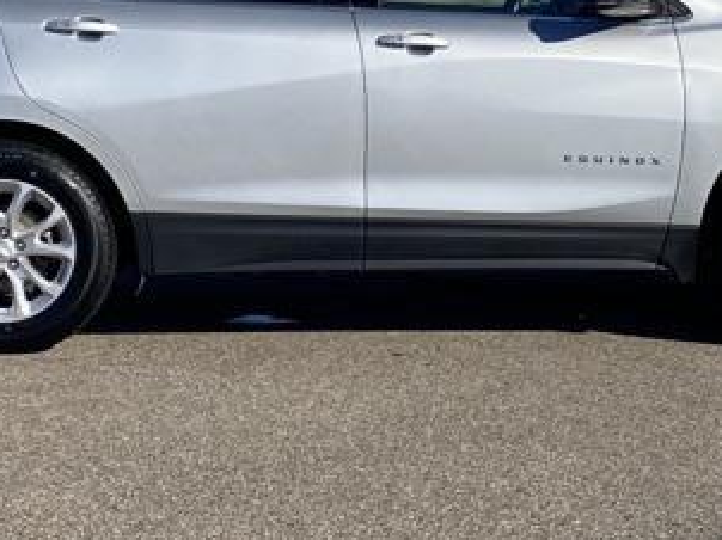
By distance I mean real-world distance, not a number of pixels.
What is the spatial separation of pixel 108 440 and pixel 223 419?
40 centimetres

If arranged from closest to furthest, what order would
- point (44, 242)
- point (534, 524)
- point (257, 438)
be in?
point (534, 524) → point (257, 438) → point (44, 242)

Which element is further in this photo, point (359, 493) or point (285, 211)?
point (285, 211)

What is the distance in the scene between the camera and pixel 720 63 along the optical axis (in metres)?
6.07

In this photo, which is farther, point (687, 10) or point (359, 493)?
point (687, 10)

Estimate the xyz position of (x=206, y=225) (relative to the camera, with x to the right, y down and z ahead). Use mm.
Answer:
(-565, -163, 6174)

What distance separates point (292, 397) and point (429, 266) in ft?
2.72

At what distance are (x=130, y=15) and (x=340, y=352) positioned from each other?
58.0 inches

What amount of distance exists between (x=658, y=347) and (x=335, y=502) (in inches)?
82.2

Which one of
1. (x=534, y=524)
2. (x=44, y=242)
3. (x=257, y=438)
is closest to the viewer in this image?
(x=534, y=524)

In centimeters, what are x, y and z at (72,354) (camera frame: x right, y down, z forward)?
(-108, 32, 636)

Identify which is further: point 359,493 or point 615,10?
point 615,10

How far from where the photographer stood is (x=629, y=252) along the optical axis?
6182 millimetres

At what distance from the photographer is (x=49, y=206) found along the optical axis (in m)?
6.19

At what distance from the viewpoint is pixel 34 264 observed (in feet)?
20.4

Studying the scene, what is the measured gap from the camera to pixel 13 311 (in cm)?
625

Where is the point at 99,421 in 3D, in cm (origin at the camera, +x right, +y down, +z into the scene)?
(-84, 49, 547)

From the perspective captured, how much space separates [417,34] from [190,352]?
1474 millimetres

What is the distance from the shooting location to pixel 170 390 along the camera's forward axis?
583cm

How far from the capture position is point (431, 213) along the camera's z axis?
610 cm

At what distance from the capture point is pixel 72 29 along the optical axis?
20.0ft

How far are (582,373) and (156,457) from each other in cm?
166

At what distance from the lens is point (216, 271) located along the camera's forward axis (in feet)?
20.5
